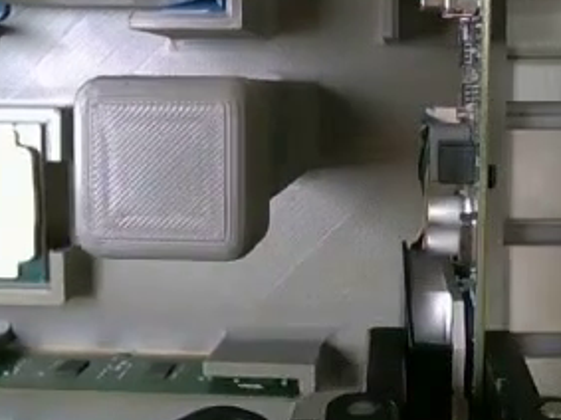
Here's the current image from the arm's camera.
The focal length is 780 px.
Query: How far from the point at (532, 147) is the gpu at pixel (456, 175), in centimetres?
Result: about 12.0cm
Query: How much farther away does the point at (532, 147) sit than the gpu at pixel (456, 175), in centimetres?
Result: about 10.8cm
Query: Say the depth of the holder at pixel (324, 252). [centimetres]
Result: about 26.5cm
